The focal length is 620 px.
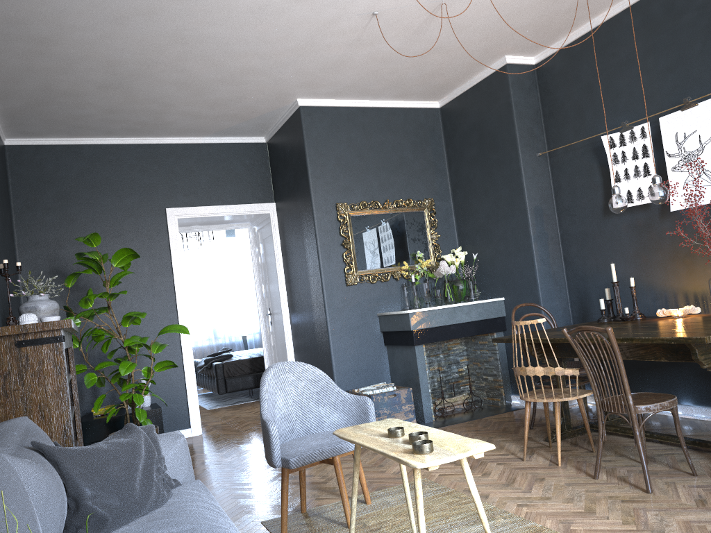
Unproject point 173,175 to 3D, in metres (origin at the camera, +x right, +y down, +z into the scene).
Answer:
(-1.85, -1.02, 6.25)

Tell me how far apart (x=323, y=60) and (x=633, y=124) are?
2.37 metres

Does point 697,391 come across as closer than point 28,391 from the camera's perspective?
No

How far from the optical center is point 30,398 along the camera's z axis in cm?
275

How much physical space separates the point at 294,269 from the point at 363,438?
13.0ft

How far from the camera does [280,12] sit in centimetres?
397

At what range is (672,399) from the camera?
3.06 meters

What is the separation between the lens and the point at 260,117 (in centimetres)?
599

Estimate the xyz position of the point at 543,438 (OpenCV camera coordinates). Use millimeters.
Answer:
(1283, 1111, 4205)

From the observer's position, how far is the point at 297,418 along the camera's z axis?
3310mm

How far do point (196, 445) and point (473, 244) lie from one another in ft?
10.4

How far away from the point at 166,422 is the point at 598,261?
13.8 ft

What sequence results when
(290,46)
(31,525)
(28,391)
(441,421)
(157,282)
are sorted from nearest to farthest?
1. (31,525)
2. (28,391)
3. (290,46)
4. (441,421)
5. (157,282)

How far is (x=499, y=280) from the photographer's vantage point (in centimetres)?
562

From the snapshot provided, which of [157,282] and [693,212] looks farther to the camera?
[157,282]

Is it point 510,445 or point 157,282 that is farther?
point 157,282

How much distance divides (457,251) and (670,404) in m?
3.18

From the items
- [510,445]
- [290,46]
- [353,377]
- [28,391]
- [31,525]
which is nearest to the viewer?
[31,525]

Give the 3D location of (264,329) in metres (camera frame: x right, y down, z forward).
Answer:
(-1.10, 0.64, 7.40)

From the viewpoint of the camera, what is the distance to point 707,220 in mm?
4041

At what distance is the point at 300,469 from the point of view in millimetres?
3062

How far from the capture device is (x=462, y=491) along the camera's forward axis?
331 cm

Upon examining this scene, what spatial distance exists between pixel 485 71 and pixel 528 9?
3.59ft
